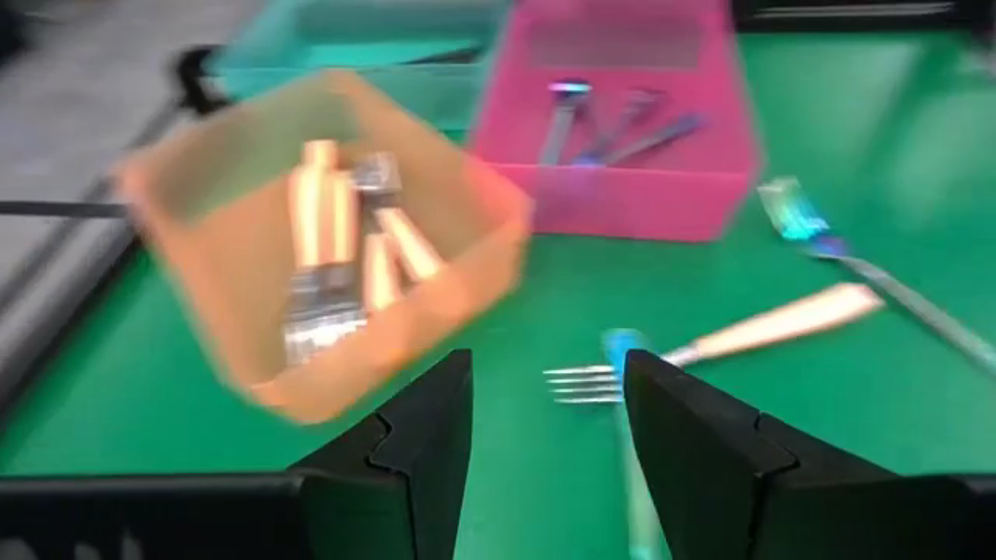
Operator: How much further along its pointing direction must the tool tip go to reach the level of the pink tray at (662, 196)?
Robot: Around 22.9 cm.
Operator: Tell the distance of the fingers tips to the fork at (800, 224).
Robot: Around 32.2 cm.
Operator: In the left-right direction, how far is the pink tray from the fingers?
Robot: Right 9.2 cm.
